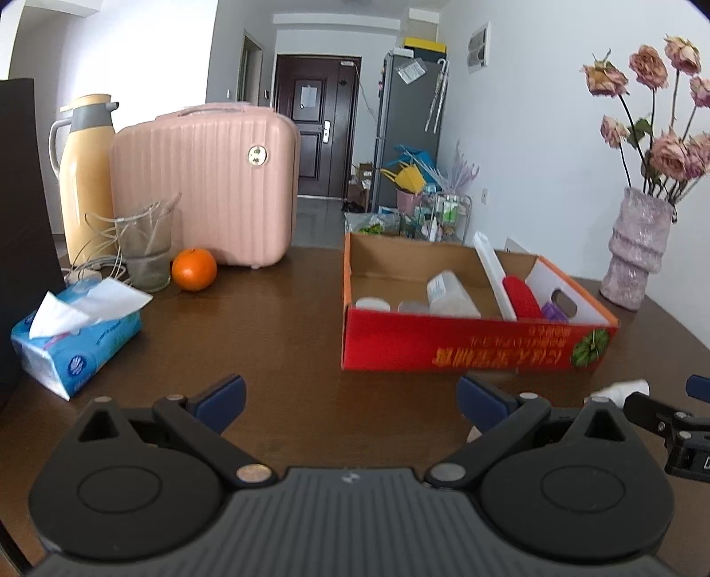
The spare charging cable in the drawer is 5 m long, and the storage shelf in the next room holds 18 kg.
What's the distance from my viewpoint to the translucent plastic bottle at (450,295)? Write numbers in words. Thirty-four centimetres.
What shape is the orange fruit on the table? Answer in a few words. Round, like a ball
Tell me the distance between the camera and the pink case at (204,186). Write numbers in words. Forty-two centimetres.
Report the depth value at the yellow thermos at (84,177). Write numbers in words. Thirty-nine centimetres.
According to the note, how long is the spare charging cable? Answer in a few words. 5 m
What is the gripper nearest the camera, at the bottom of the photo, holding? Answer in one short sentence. The gripper is not holding anything.
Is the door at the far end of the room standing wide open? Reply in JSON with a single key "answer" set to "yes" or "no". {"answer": "no"}
